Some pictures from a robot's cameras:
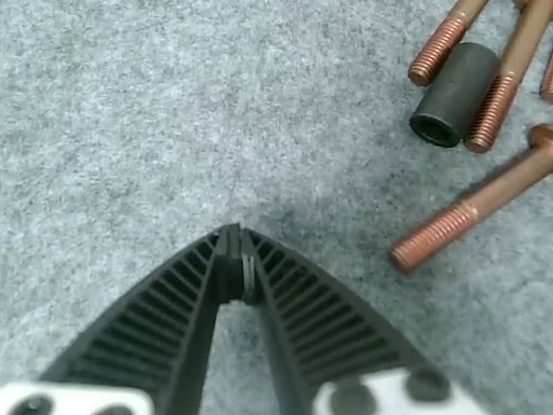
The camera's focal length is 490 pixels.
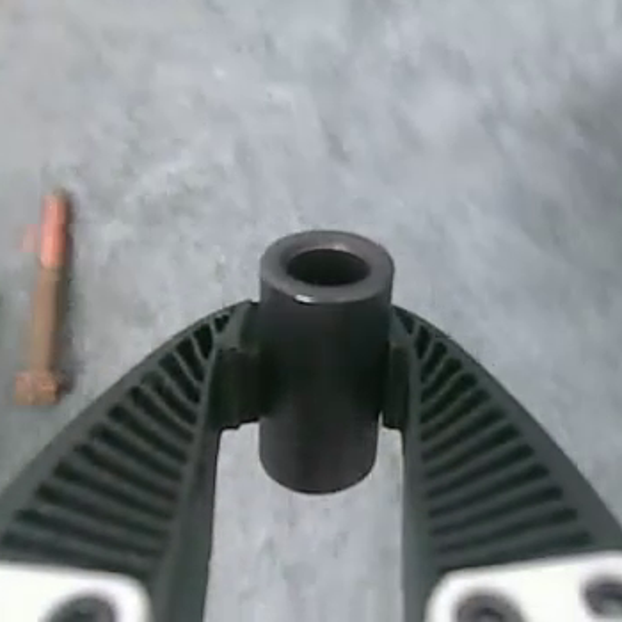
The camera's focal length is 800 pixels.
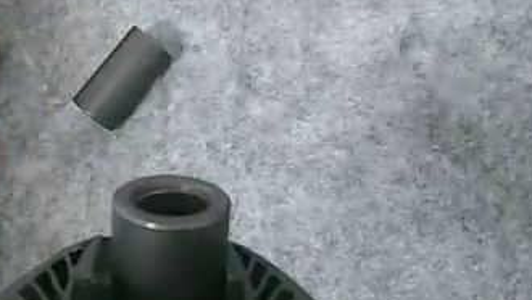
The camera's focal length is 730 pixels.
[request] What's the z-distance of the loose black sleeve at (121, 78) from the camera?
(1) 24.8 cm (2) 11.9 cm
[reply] 1
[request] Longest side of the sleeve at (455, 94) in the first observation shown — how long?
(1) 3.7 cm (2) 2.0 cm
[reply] 1
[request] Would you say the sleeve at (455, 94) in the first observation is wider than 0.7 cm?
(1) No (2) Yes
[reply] 2
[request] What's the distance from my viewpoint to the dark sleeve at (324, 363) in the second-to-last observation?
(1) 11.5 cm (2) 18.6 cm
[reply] 1
